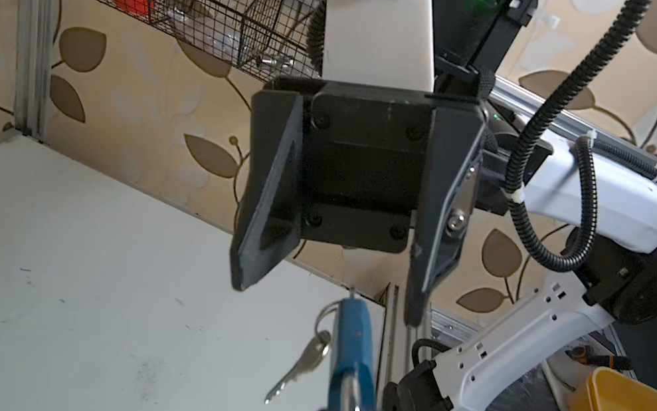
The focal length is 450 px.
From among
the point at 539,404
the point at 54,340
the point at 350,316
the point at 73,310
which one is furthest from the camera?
the point at 539,404

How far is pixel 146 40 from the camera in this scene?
75.1 cm

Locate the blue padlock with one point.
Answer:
(353, 333)

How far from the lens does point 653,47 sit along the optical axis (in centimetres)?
58.7

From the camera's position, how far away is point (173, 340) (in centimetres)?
61.6

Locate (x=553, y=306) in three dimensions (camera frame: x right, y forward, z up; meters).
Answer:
(0.237, 0.458, -0.099)

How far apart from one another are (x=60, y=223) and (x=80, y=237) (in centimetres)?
3.9

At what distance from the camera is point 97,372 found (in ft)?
1.808

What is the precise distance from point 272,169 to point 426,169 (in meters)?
0.057

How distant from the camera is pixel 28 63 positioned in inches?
30.63

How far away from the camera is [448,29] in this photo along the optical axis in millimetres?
234

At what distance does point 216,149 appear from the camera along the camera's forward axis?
82.2 centimetres

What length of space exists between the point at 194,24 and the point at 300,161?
0.473 metres

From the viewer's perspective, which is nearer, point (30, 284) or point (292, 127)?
point (292, 127)

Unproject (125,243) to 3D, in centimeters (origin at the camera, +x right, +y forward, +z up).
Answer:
(-31.1, 70.8, -5.4)

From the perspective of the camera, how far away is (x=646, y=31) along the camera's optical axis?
1.900 ft

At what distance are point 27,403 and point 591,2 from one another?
82.4 centimetres

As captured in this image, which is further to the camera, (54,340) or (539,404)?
(539,404)
